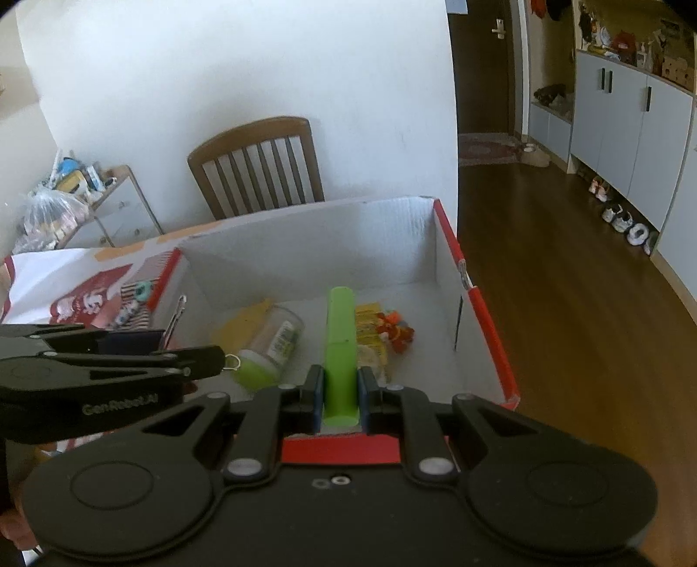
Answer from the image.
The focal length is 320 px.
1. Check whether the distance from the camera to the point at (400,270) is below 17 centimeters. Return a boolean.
false
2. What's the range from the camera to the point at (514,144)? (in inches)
Approximately 86 inches.
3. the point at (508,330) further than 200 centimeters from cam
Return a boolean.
false
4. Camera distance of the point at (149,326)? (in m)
I'd estimate 0.25 meters.
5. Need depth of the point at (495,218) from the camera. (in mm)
Somewhere near 1628 millimeters.
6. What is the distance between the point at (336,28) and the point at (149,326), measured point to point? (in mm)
The distance is about 1025 millimeters.
